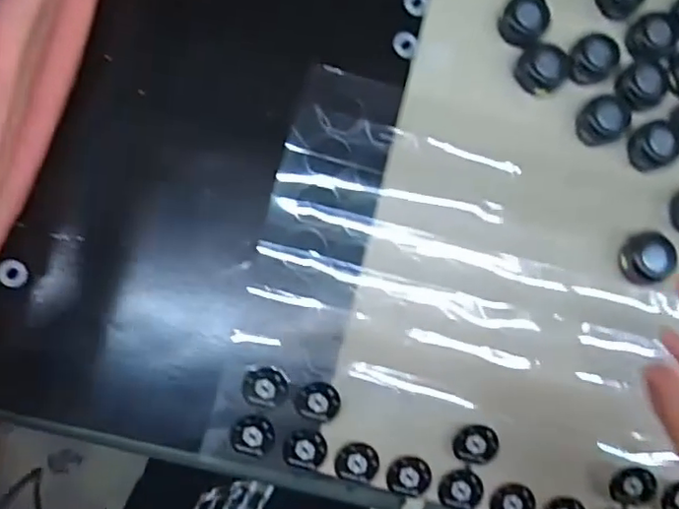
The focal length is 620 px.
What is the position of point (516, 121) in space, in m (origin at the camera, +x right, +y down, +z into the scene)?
(0.105, -0.078, 0.372)

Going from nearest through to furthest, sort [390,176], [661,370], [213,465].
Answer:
[661,370] < [213,465] < [390,176]

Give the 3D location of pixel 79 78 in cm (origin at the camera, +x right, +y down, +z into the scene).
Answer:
(-14.5, -9.8, 35.0)

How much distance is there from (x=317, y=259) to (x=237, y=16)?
15.0cm

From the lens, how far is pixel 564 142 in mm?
373

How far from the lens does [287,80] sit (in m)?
0.369

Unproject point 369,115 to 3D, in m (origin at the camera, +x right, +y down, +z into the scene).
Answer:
(0.017, -0.079, 0.361)

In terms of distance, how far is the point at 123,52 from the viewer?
14.23 inches

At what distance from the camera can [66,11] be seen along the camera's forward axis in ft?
1.098

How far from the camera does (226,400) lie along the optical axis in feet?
1.062

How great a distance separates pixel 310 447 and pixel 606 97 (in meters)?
0.264

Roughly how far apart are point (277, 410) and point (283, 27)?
22.0cm

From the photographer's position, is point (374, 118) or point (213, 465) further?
point (374, 118)

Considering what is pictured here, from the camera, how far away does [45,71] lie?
329 mm

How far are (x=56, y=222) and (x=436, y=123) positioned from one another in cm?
22.2

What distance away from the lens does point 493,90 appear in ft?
1.229

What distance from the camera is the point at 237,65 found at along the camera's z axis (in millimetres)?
368

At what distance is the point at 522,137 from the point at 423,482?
20.7cm

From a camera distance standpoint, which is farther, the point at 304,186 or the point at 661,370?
the point at 304,186

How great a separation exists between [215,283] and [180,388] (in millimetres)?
60

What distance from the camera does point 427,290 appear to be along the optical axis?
35.1 centimetres

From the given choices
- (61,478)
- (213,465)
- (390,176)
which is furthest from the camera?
(61,478)
